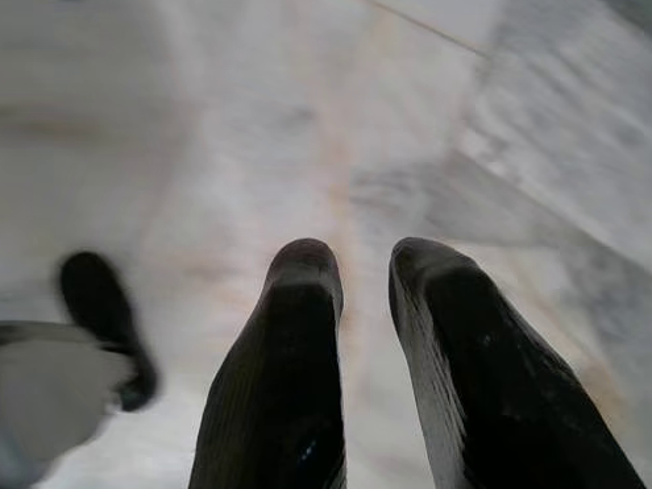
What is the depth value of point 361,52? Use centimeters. Maybe 66.3 centimeters.
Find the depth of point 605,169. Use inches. I'd estimate 31.5 inches.
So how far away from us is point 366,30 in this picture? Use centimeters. 66.4 centimeters, roughly.
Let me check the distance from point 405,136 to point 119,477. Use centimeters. ~54.1 centimeters
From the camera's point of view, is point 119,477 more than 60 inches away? No.
